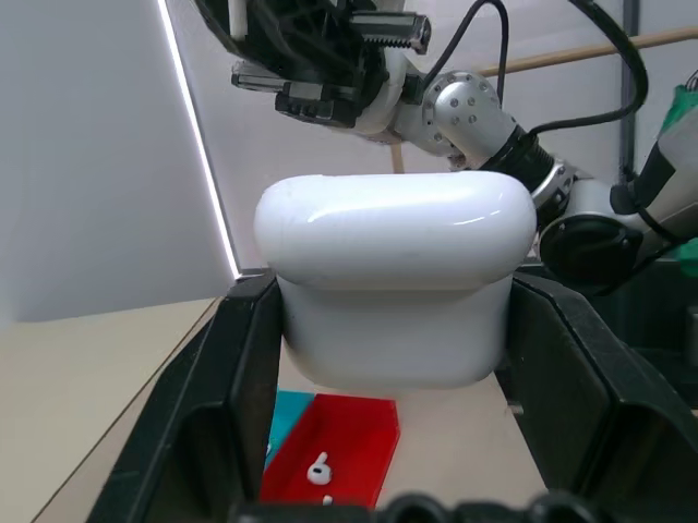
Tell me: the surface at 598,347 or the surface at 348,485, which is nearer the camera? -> I'd say the surface at 598,347.
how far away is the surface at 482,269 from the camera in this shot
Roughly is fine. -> I'd say 3in.
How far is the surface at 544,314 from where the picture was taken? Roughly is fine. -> Around 3in.
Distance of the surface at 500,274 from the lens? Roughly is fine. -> The camera is 3in from the surface at 500,274.
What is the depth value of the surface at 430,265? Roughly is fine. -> It's 3in away.
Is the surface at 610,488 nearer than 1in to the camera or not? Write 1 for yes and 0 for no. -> 0
